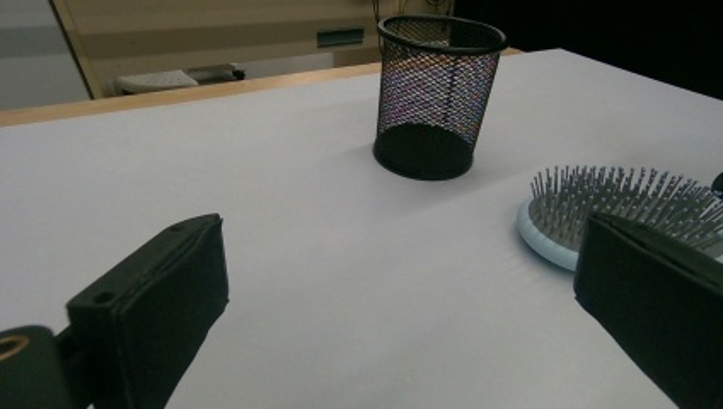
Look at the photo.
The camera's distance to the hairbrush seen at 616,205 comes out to 22.6 centimetres.
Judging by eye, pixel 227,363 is 15.9 centimetres from the camera.
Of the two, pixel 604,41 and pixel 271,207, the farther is pixel 604,41.
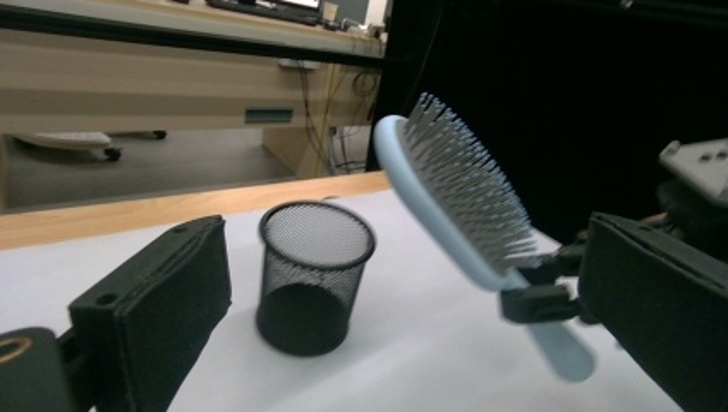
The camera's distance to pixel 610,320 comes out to 8.2 centimetres.
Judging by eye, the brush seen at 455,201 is 20.3 centimetres from the camera.
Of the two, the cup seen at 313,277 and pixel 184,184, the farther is pixel 184,184.
